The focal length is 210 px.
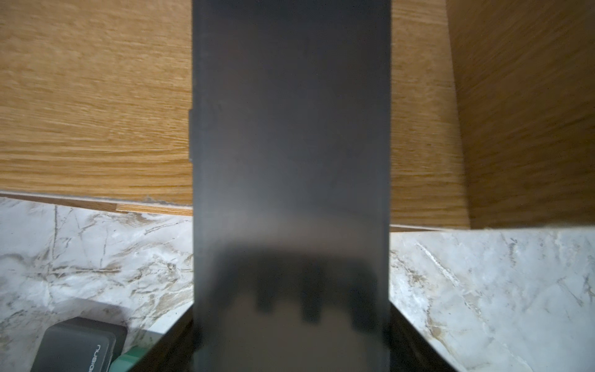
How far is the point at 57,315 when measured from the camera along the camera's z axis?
24.2 cm

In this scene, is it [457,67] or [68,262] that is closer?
[457,67]

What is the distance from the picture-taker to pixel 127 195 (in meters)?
0.107

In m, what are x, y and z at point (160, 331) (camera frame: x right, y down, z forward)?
(-0.155, 0.160, 0.243)

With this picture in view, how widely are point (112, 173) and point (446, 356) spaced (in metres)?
0.374

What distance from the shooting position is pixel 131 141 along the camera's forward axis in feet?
0.369

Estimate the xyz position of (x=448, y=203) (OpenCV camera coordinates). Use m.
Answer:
(0.085, 0.009, 0.114)

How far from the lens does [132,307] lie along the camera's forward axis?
247 millimetres

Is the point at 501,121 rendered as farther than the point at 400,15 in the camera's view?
No

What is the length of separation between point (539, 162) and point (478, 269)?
270mm

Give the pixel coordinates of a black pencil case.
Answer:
[290,129]

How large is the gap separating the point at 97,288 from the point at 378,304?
1.075 ft

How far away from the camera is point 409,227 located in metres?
0.112

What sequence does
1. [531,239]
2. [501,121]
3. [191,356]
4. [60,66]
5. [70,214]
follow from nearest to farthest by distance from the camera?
[191,356] < [501,121] < [60,66] < [70,214] < [531,239]

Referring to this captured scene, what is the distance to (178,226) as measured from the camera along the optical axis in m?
0.269

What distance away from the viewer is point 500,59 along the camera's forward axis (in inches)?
3.97

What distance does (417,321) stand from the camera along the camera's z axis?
0.260m

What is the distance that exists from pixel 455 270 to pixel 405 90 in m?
0.262
